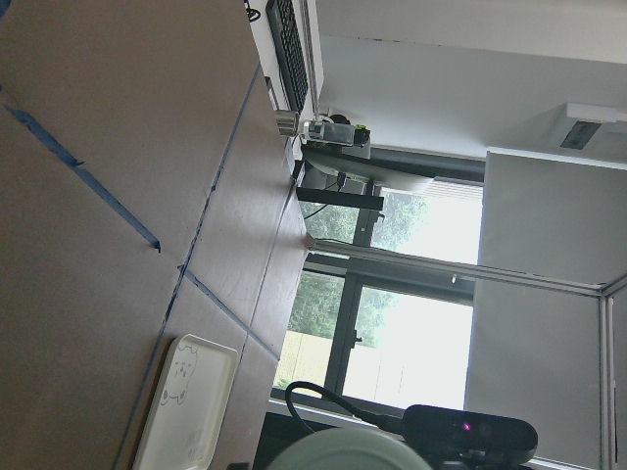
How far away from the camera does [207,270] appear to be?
729mm

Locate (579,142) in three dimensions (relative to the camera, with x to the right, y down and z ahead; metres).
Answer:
(1.557, -0.559, 2.666)

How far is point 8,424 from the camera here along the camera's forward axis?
374 mm

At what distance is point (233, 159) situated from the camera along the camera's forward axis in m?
0.760

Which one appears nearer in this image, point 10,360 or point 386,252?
point 10,360

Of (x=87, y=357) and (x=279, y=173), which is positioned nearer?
(x=87, y=357)

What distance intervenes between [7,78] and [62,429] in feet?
1.067

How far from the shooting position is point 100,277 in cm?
46.4

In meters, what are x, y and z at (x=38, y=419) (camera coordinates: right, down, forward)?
(-0.248, 0.164, 0.408)

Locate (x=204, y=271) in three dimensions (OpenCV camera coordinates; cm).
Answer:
(-17.2, 5.4, 71.7)

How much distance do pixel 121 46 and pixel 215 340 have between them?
1.730ft

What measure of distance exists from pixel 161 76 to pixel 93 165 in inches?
5.78

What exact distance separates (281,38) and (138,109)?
779 millimetres

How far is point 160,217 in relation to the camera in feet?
1.837

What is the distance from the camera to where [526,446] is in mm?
308

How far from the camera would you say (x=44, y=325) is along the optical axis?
0.397 metres

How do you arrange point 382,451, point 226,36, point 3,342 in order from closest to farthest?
point 382,451, point 3,342, point 226,36

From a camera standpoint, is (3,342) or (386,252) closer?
(3,342)

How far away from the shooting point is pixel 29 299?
14.80 inches

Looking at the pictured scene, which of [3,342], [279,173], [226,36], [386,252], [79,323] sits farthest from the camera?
[386,252]

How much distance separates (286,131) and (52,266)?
0.713 metres

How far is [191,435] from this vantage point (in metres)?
0.774

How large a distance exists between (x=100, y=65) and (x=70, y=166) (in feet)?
0.322
